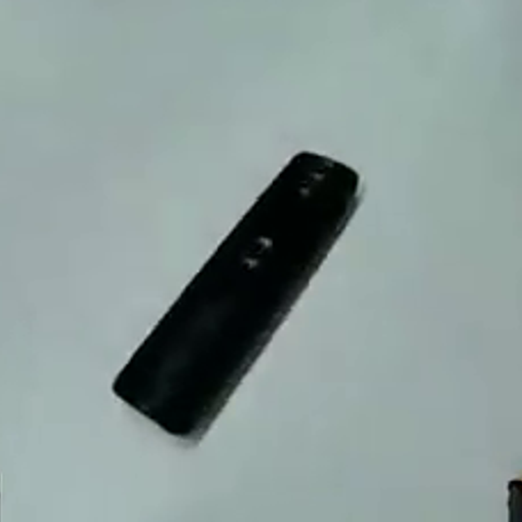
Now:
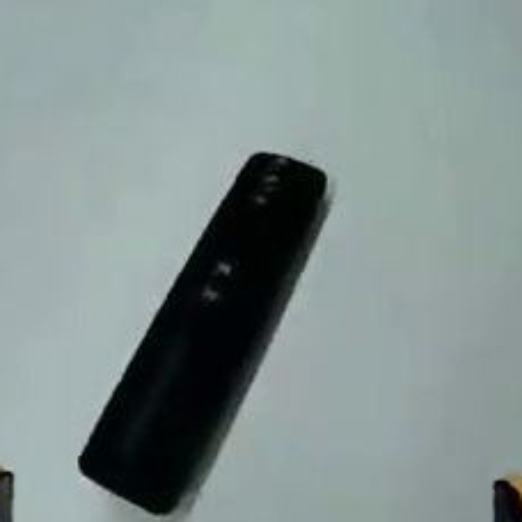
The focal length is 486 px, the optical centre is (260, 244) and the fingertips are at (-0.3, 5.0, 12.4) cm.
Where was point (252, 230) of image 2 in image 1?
[291, 214]
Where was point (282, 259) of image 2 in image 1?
[311, 243]
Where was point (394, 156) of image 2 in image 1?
[426, 168]
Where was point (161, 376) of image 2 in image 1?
[195, 320]
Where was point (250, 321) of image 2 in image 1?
[276, 289]
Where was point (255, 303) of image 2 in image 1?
[282, 275]
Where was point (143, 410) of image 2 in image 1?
[175, 345]
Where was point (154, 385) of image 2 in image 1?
[188, 327]
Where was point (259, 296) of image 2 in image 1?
[287, 270]
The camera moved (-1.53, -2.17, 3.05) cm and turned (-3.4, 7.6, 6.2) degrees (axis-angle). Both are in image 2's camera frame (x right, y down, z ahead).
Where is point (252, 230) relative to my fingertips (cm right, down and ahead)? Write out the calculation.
Same point in image 1: (291, 214)
Lens distortion: small
With the camera's turn undone = (291, 214) rotated by (3.4, -7.6, -6.2) degrees = (222, 185)
Shift in y = 185 − 230 = -45 px
Pixels from centre = 185 − 244 = -59 px
Depth = (focal length × move down − pixels from centre × move ahead) / shift = (486 × (-2.17) − (-59) × 3.05) / (-45) = (-1054.62 − (-179.95)) / (-45) = -874.67 / (-45) = 19.4 cm
Right of the camera = (x − centre x) × depth / focal length = (252 − 260) × 19.4 / 486 = -0.3 cm
Down from the camera = (y − centre y) × depth / focal length = (230 − 244) × 19.4 / 486 = -0.6 cm
Offset = (right, down, depth) − fingertips = (-0.3, -0.6, 19.4) − (-0.3, 5.0, 12.4) = (0.0, -5.6, 7.0) cm
Would closing now pinch that exact spot? no
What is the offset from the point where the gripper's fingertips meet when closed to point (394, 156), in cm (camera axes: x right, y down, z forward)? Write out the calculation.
Same point in image 1: (426, 168)
Lens distortion: small
With the camera's turn undone = (426, 168) rotated by (3.4, -7.6, -6.2) degrees = (348, 128)
Shift in x = 348 − 394 = -46 px
Pixels from centre = 348 − 260 = 88 px
Depth = (focal length × move right − pixels from centre × move ahead) / shift = (486 × (-1.53) − 88 × 3.05) / (-46) = (-743.58 − 268.4) / (-46) = -1011.98 / (-46) = 22.0 cm
Right of the camera ≈ 6.3 cm
Down from the camera ≈ -4.2 cm
Offset = (right, down, depth) − fingertips = (6.3, -4.2, 22.0) − (-0.3, 5.0, 12.4) = (6.6, -9.2, 9.6) cm
Would closing now pinch that exact spot? no
